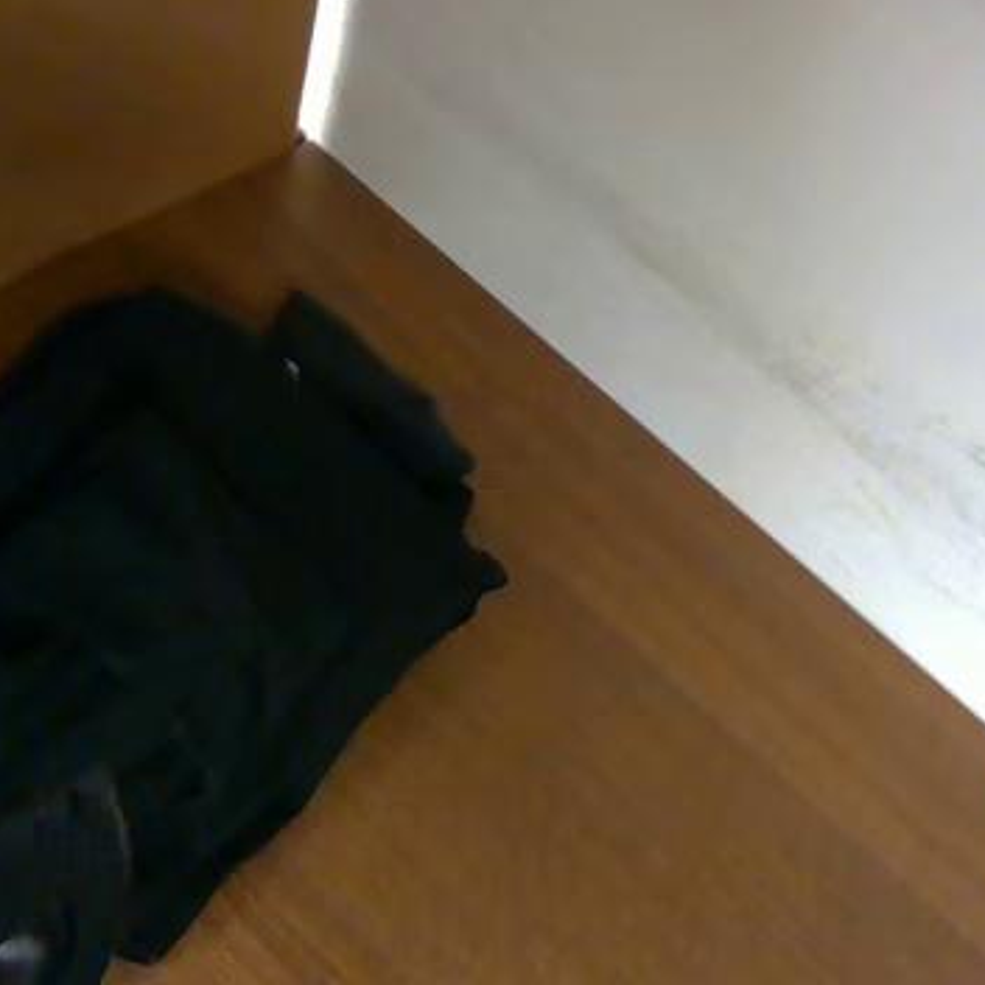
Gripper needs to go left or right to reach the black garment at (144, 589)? Left
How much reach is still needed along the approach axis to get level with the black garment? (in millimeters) 284 millimetres
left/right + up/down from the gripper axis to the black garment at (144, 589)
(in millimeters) 198 millimetres to the left; 157 millimetres down
